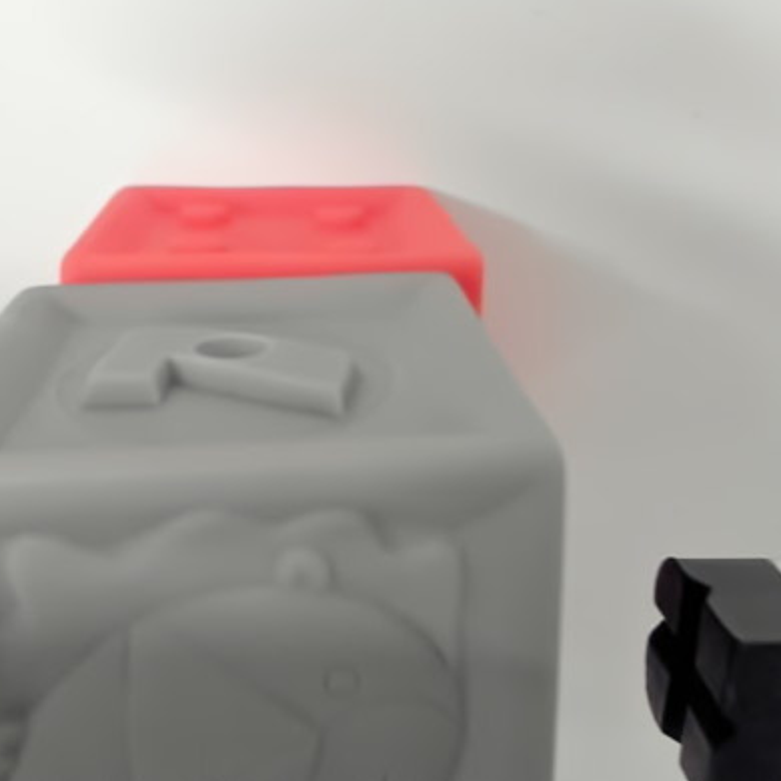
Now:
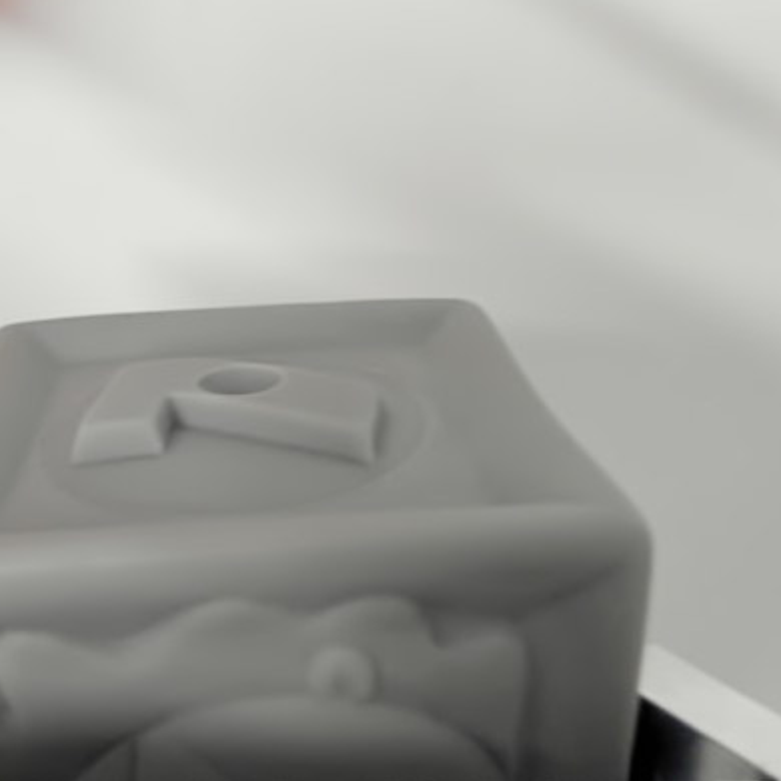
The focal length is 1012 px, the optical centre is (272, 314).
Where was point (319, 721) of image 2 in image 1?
moved
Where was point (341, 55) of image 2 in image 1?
[731, 478]
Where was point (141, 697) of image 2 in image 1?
moved
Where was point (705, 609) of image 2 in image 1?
out of view
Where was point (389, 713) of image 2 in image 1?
moved
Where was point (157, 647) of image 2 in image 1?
moved
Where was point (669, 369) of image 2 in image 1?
out of view
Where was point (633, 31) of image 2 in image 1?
out of view
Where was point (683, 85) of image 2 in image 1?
out of view
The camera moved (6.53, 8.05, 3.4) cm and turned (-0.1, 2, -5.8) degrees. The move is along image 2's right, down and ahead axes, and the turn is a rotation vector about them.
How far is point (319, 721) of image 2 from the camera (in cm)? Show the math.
Same point in image 1: it moved, so can't triangulate
Depth by eye ~ 7.2 cm
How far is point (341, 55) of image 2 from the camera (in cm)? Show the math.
Same point in image 1: (731, 478)
Lens distortion: small
Without the rotation = (731, 478) rotated by (0.1, -2, 5.8) degrees = (671, 517)
Disparity in y = 517 - 55 = 462 px
Pixels from centre = 517 - 314 = 203 px
Depth = (focal length * move down - pixels from centre * move ahead) / disparity = (1012 * 8.05 - 203 * 3.4) / 462 = (8146.6 - 690.2) / 462 = 7456.4 / 462 = 16.1 cm
